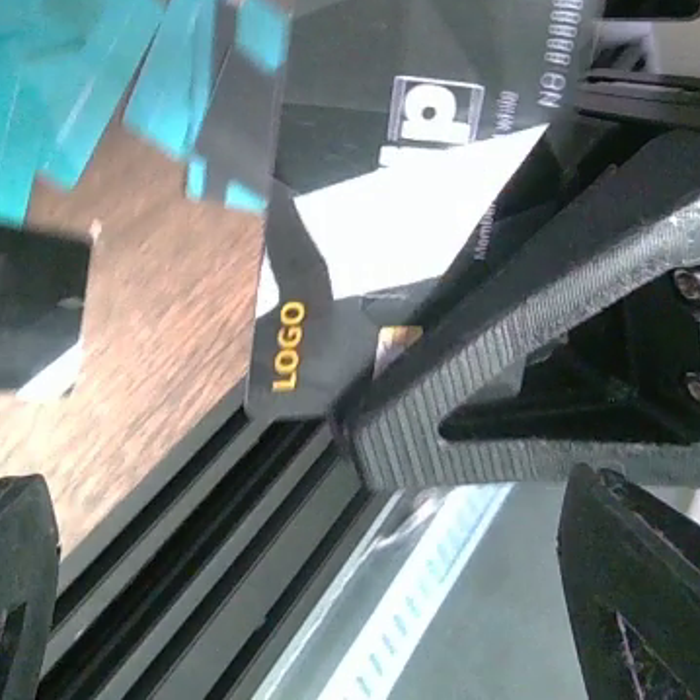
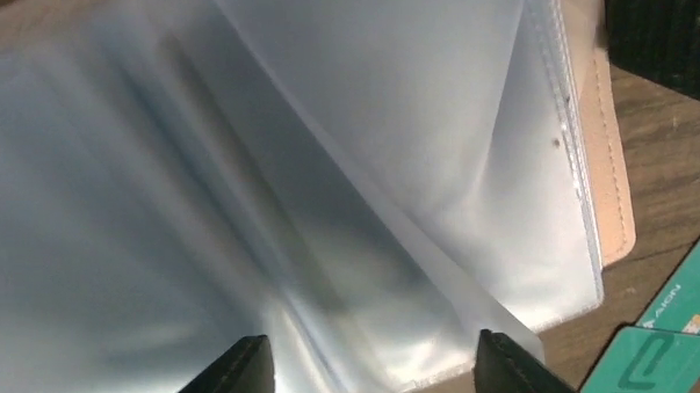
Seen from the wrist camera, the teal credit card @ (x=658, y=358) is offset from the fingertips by 97 mm right.
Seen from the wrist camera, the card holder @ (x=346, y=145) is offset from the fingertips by 5 mm left.
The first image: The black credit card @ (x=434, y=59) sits 116 mm from the camera.
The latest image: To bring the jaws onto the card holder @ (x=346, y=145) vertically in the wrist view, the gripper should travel 45 mm up.
